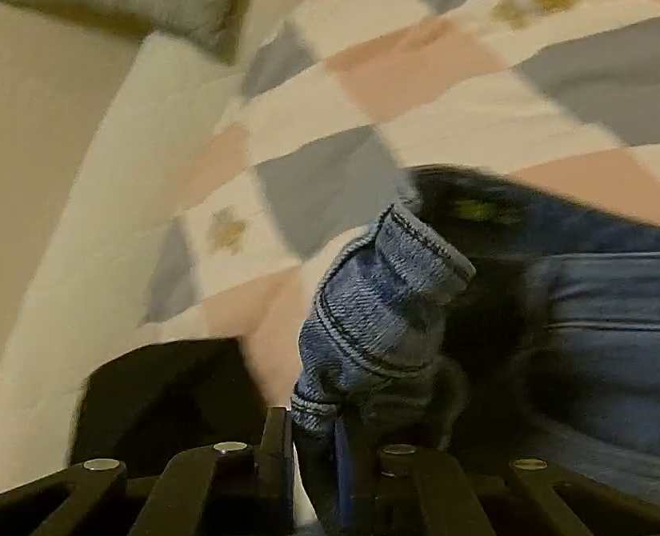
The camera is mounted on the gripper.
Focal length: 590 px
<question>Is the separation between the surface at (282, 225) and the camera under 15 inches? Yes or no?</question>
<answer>No</answer>
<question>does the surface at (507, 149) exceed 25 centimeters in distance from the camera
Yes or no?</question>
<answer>Yes</answer>
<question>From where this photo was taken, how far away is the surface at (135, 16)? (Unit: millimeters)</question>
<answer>765 millimeters</answer>
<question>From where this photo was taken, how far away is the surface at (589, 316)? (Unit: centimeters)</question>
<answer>25.0 centimeters</answer>
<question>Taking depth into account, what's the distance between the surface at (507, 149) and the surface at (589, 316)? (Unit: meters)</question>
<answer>0.167 meters</answer>
